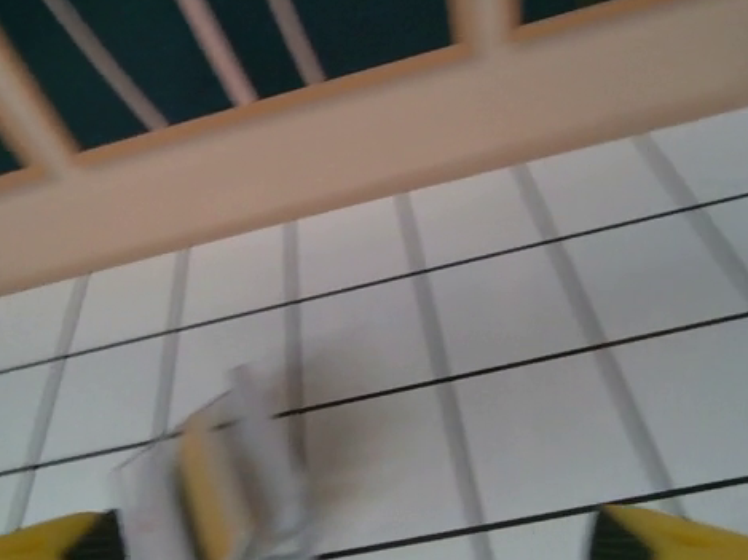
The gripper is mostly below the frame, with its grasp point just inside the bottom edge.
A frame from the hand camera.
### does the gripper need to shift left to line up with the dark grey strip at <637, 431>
no

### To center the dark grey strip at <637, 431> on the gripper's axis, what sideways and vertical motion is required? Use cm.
16.5 cm right / 14.7 cm down

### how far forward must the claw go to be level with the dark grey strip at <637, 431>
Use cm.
around 22.0 cm

